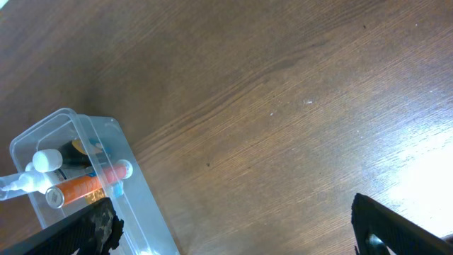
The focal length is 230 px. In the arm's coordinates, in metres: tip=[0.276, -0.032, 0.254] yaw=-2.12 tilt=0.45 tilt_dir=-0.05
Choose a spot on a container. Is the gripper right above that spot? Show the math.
Container: pixel (66, 126)
Where the gripper would land: (264, 143)
Error right in the image ≈ -0.292 m
Error up in the image ≈ 0.024 m
Image right, in the arm's axes = (cos(yaw), sin(yaw)) = (cos(-2.12), sin(-2.12)) = (-0.522, -0.853)
Image up, in the arm's axes = (-sin(yaw), cos(yaw)) = (0.853, -0.522)
Move = error right · image right + error up · image up = -0.292 · (-0.522, -0.853) + 0.024 · (0.853, -0.522) = (0.173, 0.237) m
Target = tip + move = (0.276, -0.032) + (0.173, 0.237) = (0.449, 0.205) m
Distance to move = √(0.173² + 0.237²) = 0.293 m
Lined up (within 0.02 m)? 0.293 ≥ 0.02, so no
